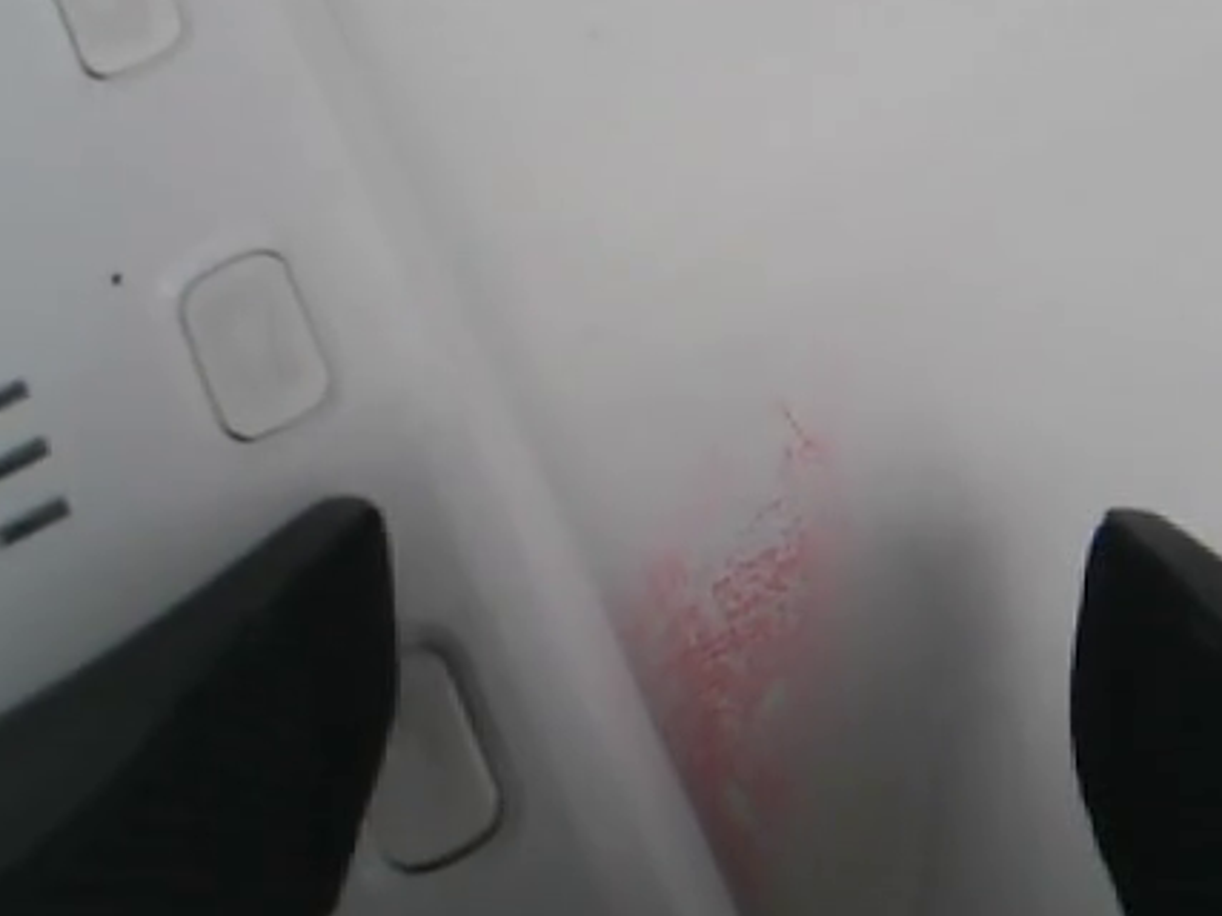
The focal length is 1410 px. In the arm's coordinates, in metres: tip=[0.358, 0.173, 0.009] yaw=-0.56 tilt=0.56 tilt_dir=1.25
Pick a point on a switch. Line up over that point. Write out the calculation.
Switch: pixel (430, 754)
Spot straight below the gripper: (767, 666)
Gap right in the picture ≈ -0.027 m
Gap up in the picture ≈ -0.005 m
Picture right, in the arm's axes = (cos(yaw), sin(yaw)) = (cos(-0.56), sin(-0.56)) = (0.847, -0.531)
Picture up, in the arm's axes = (-sin(yaw), cos(yaw)) = (0.531, 0.847)
Move = gap right · picture right + gap up · picture up = -0.027 · (0.847, -0.531) + (-0.005) · (0.531, 0.847) = (-0.026, 0.010) m
Goal = tip + move = (0.358, 0.173) + (-0.026, 0.010) = (0.332, 0.183) m
Distance to move = √((-0.026)² + 0.010²) = 0.028 m
Lined up before the move (within 0.02 m)? 0.028 ≥ 0.02, so no
